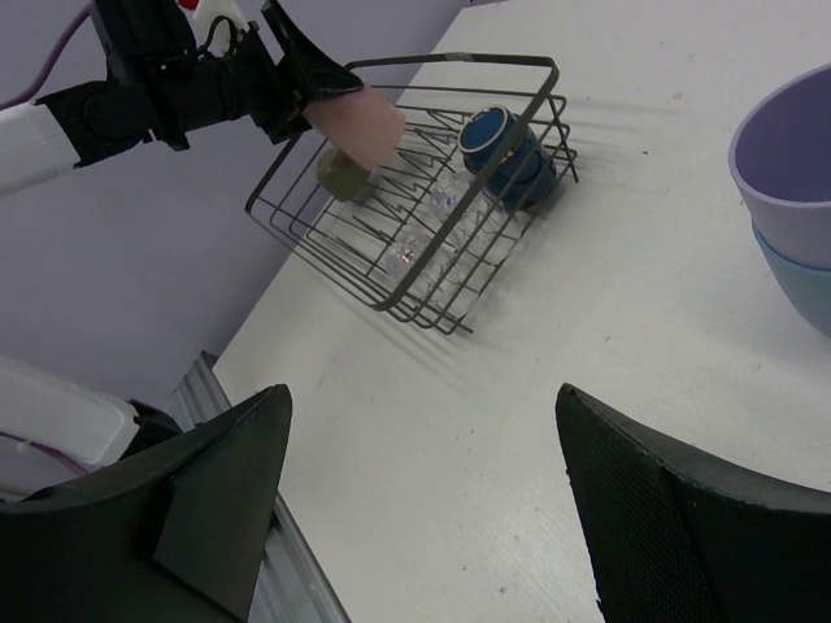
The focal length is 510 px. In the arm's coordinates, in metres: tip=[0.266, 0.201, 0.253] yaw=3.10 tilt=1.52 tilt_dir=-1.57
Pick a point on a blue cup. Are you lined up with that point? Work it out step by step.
Blue cup: at (526, 161)
Spot straight below the gripper: (672, 533)
Offset right in the image ≈ -0.020 m
Offset up in the image ≈ 0.283 m
Image right, in the arm's axes = (cos(yaw), sin(yaw)) = (cos(3.10), sin(3.10)) = (-0.999, 0.042)
Image up, in the arm's axes = (-sin(yaw), cos(yaw)) = (-0.042, -0.999)
Move = offset right × image right + offset up × image up = -0.020 × (-0.999, 0.042) + 0.283 × (-0.042, -0.999) = (0.008, -0.284) m
New position = tip + move = (0.266, 0.201) + (0.008, -0.284) = (0.274, -0.083) m
Length of the move = √(0.008² + (-0.284)²) = 0.284 m
Lined up (within 0.02 m)? 0.284 ≥ 0.02, so no
